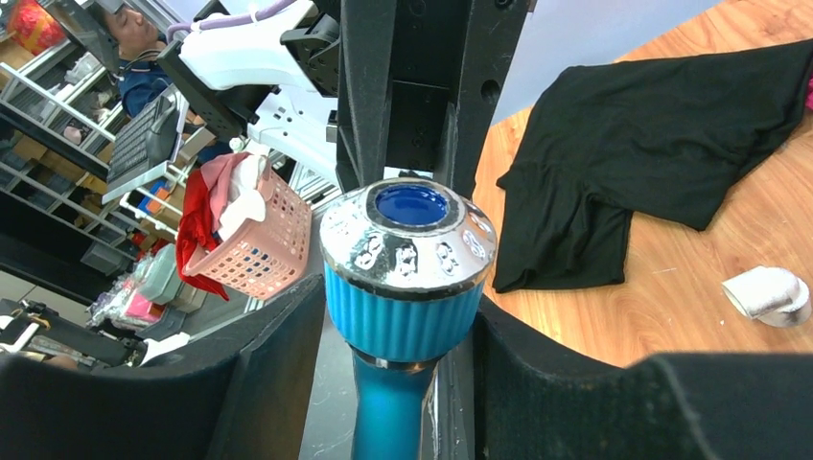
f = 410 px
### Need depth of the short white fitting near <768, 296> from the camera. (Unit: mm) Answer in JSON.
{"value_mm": 310}

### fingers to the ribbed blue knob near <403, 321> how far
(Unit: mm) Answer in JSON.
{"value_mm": 68}

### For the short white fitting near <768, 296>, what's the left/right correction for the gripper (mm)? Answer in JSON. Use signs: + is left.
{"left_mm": -284}

